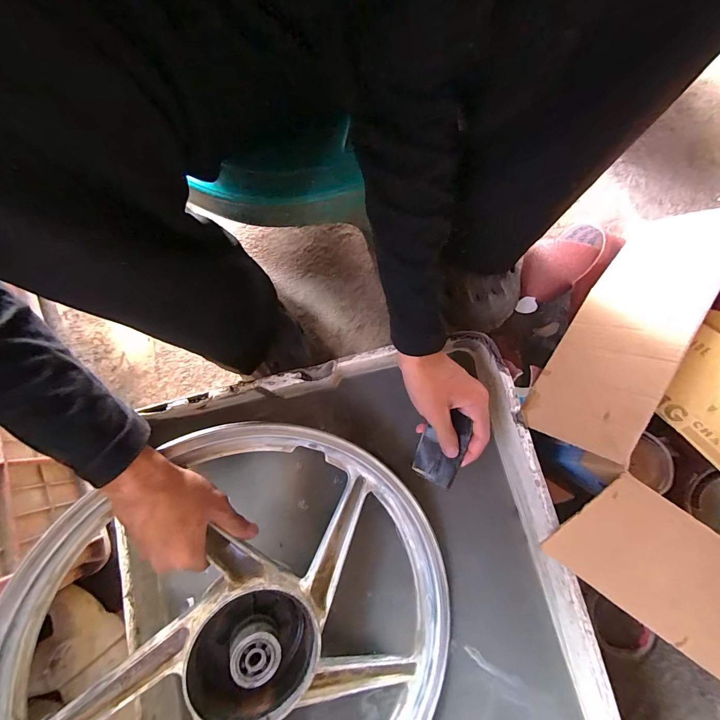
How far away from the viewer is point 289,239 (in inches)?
22.91

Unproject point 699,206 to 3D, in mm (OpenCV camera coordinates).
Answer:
(545, -247, 566)

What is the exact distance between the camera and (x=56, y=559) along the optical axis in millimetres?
318

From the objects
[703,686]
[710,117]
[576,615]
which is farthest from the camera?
[710,117]

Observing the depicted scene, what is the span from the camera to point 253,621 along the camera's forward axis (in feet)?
1.184

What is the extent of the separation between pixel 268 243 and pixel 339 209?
0.173 metres

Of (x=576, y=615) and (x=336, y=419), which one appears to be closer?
(x=576, y=615)

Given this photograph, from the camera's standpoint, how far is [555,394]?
0.404 meters

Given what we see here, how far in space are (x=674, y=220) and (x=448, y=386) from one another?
404 mm

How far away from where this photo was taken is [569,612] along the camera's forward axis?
1.232 ft

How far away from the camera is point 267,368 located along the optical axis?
491mm

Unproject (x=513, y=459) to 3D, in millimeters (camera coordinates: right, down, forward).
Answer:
(184, 119, 422)

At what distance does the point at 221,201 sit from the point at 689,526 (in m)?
0.602

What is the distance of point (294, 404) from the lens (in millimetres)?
528

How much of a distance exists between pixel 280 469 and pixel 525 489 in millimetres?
301

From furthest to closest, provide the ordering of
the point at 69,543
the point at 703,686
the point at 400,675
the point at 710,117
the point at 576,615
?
the point at 710,117, the point at 703,686, the point at 400,675, the point at 576,615, the point at 69,543

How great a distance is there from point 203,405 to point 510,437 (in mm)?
379

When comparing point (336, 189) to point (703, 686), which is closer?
point (336, 189)

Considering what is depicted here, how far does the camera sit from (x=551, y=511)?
1.229 ft

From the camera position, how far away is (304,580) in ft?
1.278

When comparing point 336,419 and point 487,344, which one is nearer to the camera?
point 487,344

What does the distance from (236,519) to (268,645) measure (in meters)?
0.123

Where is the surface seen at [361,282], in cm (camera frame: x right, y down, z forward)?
(0.3, -12.4, 56.3)
